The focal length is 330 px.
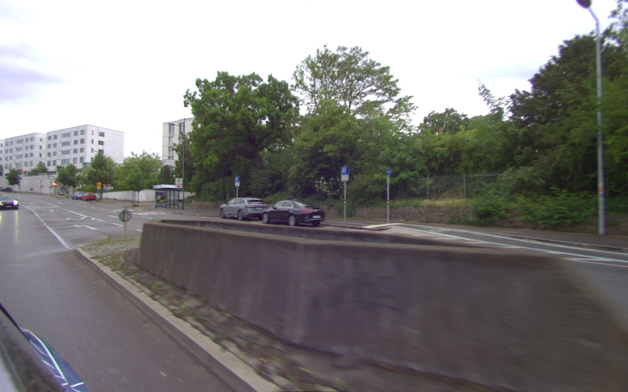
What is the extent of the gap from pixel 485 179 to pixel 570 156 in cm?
618

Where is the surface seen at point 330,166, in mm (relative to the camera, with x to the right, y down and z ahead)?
(1741, -2320, 26927)

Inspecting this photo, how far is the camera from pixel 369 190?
21207 mm

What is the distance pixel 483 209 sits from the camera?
1551cm

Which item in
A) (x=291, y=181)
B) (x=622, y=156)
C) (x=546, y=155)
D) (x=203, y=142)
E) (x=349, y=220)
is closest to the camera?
(x=622, y=156)

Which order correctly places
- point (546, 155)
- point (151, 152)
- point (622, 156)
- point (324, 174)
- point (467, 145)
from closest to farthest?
point (622, 156), point (546, 155), point (467, 145), point (324, 174), point (151, 152)

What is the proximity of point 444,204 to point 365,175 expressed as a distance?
666cm

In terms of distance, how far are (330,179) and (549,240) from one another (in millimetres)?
17491

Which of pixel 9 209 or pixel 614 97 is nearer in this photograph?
pixel 614 97

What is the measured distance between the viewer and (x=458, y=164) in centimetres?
2030

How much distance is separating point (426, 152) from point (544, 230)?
366 inches

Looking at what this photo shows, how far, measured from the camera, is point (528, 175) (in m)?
15.1

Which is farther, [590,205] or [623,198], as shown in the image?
[623,198]

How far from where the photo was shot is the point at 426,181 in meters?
20.9

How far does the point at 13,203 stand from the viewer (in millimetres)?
41398

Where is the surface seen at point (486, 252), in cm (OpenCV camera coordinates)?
(498, 158, 917)

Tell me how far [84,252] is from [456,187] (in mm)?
19501

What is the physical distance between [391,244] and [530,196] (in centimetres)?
895

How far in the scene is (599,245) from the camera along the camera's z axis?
9.91 metres

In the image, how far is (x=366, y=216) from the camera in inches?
859

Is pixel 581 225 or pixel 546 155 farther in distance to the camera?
pixel 546 155

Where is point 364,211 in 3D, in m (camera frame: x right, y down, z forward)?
(3.79, 1.07, 22.18)

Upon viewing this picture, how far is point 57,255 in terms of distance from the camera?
9448 millimetres
